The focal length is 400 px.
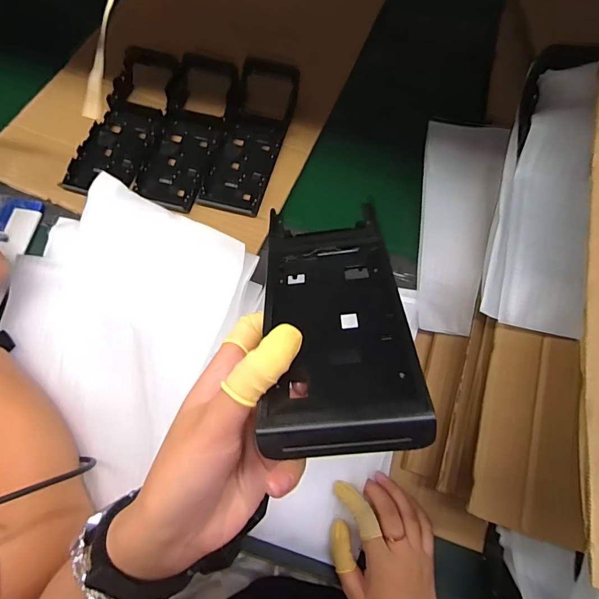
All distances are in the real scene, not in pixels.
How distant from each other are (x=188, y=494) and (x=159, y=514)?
0.050 feet

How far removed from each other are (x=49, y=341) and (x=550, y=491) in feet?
1.47

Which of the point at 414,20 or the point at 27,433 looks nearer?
the point at 27,433

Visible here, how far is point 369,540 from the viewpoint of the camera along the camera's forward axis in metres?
0.35

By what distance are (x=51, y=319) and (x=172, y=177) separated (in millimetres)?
224

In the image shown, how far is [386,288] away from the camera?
0.758ft

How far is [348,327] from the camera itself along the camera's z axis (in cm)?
21.5

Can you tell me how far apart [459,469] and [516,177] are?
270 millimetres

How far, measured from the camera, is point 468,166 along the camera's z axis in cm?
48.7

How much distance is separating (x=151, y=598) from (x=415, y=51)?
1085 millimetres

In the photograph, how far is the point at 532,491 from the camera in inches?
12.28

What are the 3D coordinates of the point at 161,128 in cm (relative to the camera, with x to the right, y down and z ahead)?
(-18.4, -22.9, 53.8)

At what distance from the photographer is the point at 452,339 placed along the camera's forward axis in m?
0.42

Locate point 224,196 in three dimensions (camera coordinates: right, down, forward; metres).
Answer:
(-0.094, -0.128, 0.501)

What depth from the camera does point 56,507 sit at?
0.31 m

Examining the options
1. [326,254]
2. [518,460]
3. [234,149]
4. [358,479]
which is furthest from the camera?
[234,149]

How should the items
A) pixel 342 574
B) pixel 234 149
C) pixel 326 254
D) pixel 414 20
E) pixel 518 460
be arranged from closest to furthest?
1. pixel 326 254
2. pixel 518 460
3. pixel 342 574
4. pixel 234 149
5. pixel 414 20

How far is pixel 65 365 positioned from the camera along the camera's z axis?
0.38m

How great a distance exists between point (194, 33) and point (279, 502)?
68.1 centimetres

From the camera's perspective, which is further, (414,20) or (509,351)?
(414,20)

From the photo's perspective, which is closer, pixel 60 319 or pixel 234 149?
pixel 60 319

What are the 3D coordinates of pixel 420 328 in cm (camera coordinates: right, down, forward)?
(12.9, 3.1, 42.8)

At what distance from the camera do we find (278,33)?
0.64m
